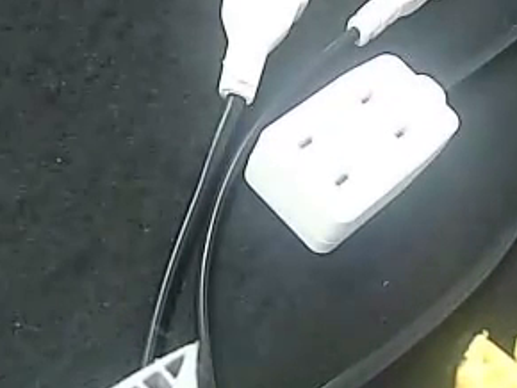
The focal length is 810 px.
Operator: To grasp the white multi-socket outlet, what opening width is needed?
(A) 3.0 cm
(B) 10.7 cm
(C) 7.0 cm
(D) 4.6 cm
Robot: (A)
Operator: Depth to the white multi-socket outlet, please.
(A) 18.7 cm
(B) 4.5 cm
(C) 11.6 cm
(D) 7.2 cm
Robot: (A)
